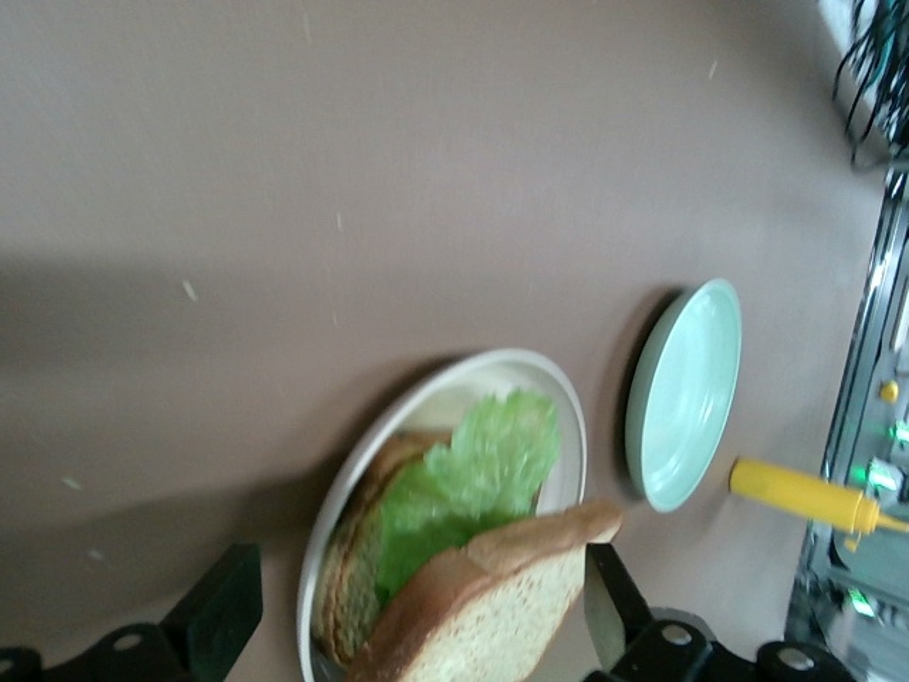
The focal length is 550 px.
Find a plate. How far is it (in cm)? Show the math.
Pixel: (683, 384)
Endpoints: (656, 507), (706, 282)
Apparent size = √((706 − 656)² + (507 − 282)²) = 230 px
Real size ≈ 19.4 cm
Distance = focal length × real size ÷ apparent size = 550 × 19.4 ÷ 230 = 46.4 cm
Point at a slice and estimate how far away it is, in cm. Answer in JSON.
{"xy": [477, 617], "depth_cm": 20.2}
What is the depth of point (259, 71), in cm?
18.3
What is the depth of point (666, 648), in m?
0.10
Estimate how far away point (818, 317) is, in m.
0.93
